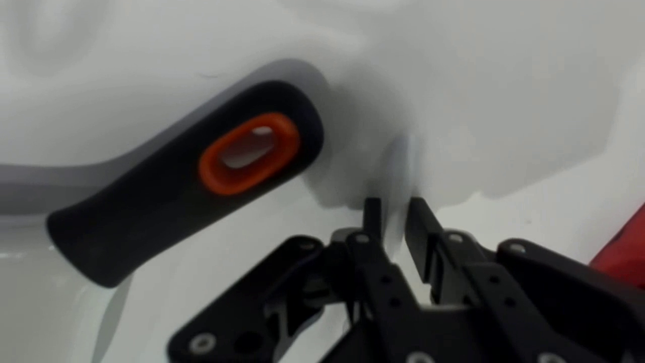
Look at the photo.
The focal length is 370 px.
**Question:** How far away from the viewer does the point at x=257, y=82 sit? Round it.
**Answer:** 0.14 m

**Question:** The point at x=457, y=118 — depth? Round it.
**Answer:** 0.16 m

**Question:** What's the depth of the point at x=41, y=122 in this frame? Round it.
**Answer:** 0.14 m

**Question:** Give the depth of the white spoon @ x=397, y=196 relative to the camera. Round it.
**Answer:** 0.17 m

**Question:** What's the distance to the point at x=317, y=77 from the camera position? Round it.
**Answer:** 0.15 m

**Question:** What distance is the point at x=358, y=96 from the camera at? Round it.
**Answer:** 0.15 m

